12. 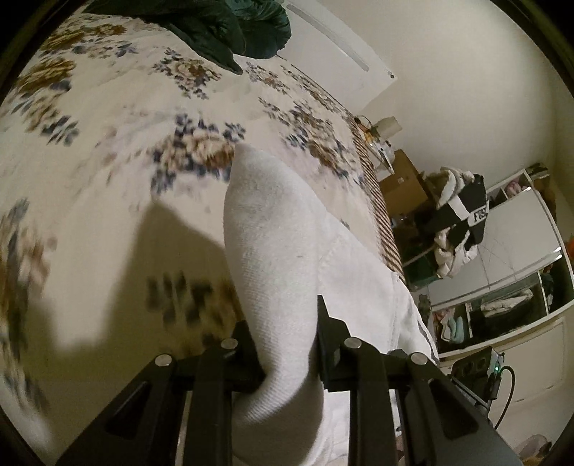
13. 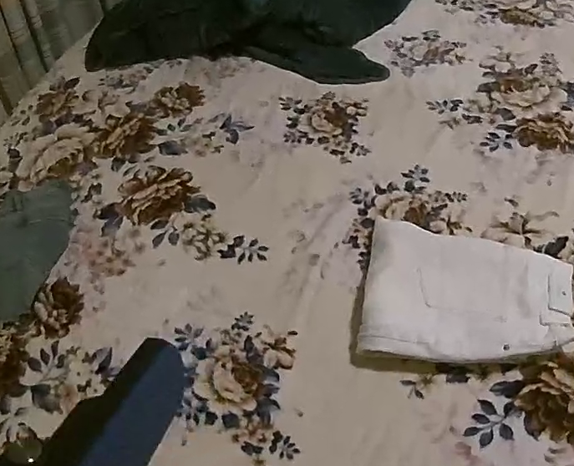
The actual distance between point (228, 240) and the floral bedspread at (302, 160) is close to 28 cm.
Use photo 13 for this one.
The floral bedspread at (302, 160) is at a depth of 120 cm.
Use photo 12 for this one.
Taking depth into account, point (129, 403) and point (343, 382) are 8 cm apart.
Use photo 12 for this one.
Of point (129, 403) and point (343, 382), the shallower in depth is point (129, 403).
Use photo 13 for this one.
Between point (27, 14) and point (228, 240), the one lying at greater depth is point (27, 14).
